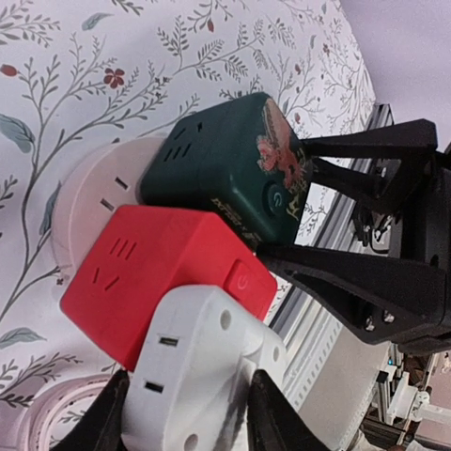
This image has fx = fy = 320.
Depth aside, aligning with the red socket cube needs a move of 8 mm left and 30 mm up.
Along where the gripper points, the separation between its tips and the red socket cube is 19 mm.
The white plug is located 25 mm from the end effector's fingertips.
